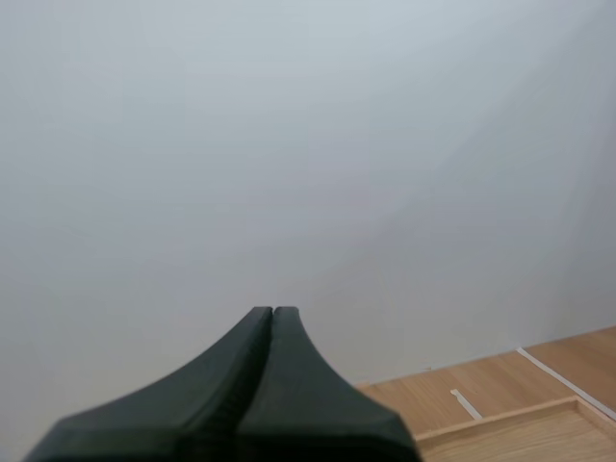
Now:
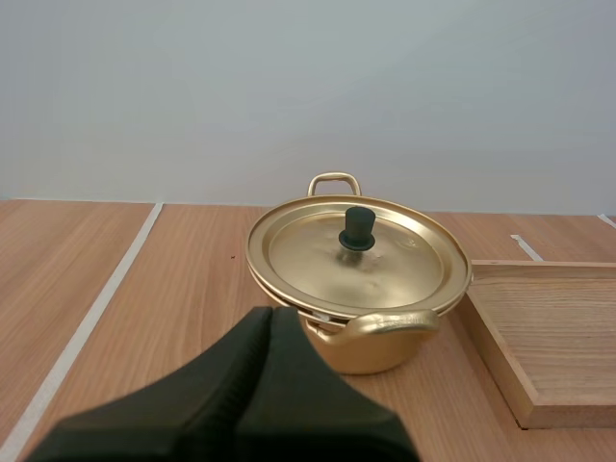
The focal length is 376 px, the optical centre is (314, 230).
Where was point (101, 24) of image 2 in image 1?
[108, 311]
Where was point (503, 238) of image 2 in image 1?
[446, 396]
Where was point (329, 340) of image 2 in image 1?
out of view
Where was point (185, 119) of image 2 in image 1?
[176, 361]
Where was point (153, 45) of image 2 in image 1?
[147, 316]
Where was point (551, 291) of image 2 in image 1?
[484, 448]
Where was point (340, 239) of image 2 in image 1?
out of view
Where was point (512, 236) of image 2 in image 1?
[452, 392]
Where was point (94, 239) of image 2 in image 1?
out of view
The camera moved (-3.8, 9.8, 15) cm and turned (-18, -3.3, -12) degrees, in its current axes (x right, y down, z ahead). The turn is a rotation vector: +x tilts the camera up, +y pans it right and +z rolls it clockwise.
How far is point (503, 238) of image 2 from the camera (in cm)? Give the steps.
In image 1: (446, 396)
Lens distortion: small
Without the rotation = (446, 396) rotated by (18, 3.3, 12) degrees = (434, 294)
Disparity in x = 434 - 503 = -69 px
Pixels from centre = 434 - 314 = 120 px
Depth = (focal length · move right - pixels from centre · move ahead) / disparity = (376 · (-3.8) - 120 · 15) / (-69) = (-1428.8 - 1800) / (-69) = -3228.8 / (-69) = 46.8 cm
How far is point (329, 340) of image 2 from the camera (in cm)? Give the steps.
In image 1: out of view, so can't triangulate
Depth by eye ≈ 22.3 cm
